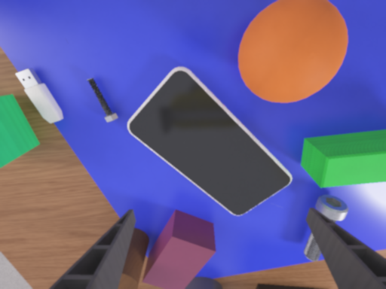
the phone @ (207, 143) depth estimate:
6.5 in
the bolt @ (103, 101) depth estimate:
6.0 in
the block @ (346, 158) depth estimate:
5.5 in
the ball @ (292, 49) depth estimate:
3.6 in
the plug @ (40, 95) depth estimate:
5.9 in
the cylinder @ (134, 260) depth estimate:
7.7 in
